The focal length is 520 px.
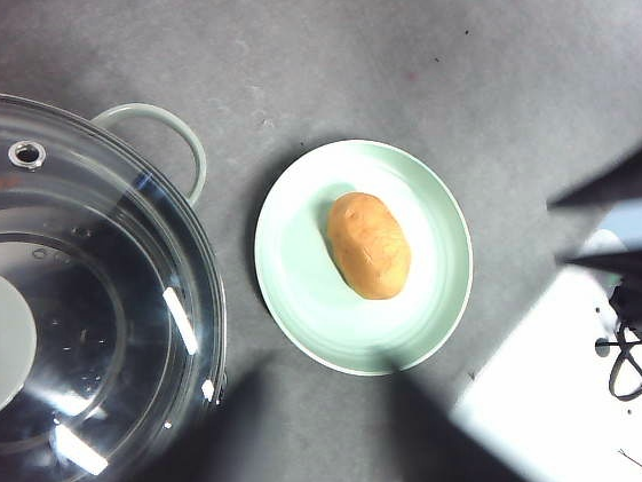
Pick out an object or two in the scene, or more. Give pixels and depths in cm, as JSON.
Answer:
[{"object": "potato", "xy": [370, 245], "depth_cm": 41.4}, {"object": "plate", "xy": [296, 294], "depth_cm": 44.2}]

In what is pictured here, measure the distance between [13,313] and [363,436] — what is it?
0.993ft

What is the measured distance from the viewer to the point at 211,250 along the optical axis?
0.288 meters

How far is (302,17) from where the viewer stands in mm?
490

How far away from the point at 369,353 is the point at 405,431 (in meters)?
0.372

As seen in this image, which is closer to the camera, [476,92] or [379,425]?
[379,425]

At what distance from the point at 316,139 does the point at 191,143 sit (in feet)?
0.601

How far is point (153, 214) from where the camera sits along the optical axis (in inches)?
11.54

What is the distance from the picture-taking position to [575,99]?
1.906 feet

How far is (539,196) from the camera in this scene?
543 mm

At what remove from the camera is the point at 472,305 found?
495 mm

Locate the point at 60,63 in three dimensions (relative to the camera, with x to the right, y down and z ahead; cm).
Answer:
(-20.5, -13.9, 41.4)

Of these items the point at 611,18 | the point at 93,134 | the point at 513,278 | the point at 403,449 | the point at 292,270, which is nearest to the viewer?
the point at 403,449

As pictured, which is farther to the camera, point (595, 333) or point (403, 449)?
point (595, 333)

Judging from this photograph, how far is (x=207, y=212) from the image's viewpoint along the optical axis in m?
0.432

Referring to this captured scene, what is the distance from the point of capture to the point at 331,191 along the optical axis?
0.468m

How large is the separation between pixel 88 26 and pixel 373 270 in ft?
0.995

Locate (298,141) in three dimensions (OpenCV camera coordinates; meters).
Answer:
(-0.021, -0.090, 0.469)
